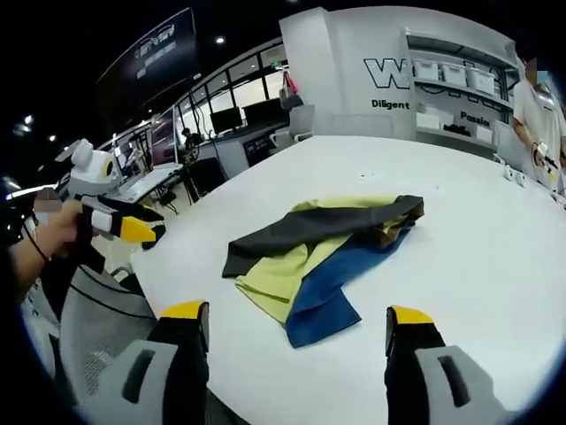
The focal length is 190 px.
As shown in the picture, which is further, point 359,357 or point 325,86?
point 325,86

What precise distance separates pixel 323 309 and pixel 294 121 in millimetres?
2442

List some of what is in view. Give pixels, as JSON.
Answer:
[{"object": "small word", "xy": [474, 119]}]

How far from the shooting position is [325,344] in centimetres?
18.2

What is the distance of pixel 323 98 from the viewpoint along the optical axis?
7.085 feet

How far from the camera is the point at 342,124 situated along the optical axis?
1.059 metres

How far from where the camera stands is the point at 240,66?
2.950m

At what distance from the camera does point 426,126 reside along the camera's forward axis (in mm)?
1394

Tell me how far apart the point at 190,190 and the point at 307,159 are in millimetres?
575

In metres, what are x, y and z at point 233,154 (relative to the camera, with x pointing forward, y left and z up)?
(2.144, 0.748, 0.843)

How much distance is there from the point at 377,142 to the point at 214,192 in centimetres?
78.9

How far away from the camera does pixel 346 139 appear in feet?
3.077

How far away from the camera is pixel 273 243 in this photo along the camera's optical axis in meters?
0.311

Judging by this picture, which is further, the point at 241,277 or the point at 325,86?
the point at 325,86

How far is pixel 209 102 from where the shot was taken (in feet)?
12.854

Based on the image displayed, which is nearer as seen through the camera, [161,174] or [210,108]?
[161,174]

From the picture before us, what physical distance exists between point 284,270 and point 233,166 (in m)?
2.261

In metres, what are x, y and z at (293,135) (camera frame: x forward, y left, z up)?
(2.258, 0.007, 1.123)
